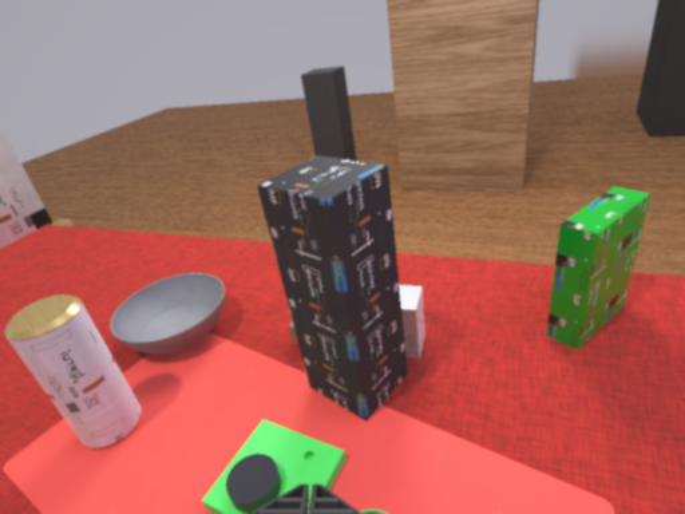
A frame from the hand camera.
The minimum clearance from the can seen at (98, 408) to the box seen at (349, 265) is 0.158 m.
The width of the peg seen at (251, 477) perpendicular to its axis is 0.038 m.
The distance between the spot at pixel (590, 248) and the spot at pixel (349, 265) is 0.200 m.
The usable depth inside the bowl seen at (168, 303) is 0.034 m.
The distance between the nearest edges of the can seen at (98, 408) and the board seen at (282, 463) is 0.112 m.
